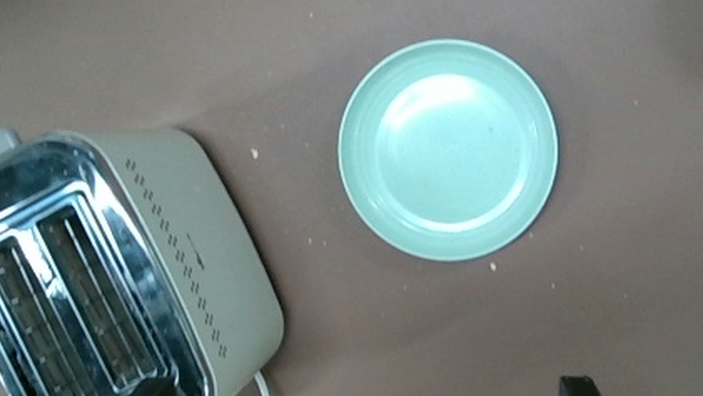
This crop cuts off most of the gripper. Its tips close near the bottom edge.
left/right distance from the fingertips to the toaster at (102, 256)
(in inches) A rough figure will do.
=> left 8
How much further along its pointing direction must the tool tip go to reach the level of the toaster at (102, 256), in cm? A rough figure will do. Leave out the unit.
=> 29
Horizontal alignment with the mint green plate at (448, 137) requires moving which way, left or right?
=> right
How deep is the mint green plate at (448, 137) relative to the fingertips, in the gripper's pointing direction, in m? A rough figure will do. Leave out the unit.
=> 0.44
